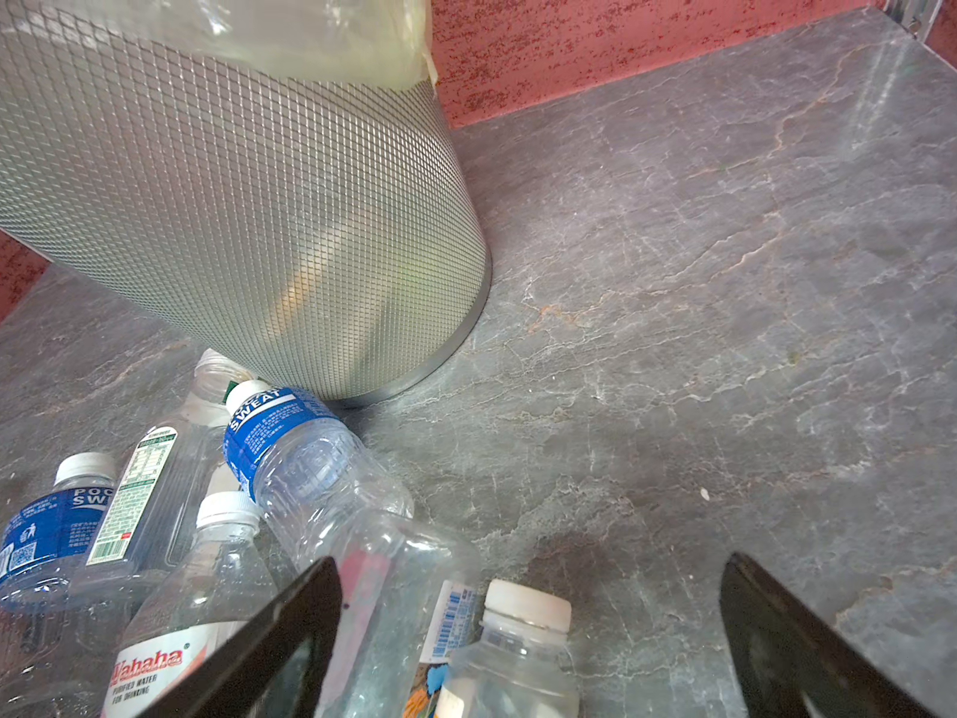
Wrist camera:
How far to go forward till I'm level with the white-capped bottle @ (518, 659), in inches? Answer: ~1.3 in
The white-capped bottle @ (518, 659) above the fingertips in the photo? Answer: no
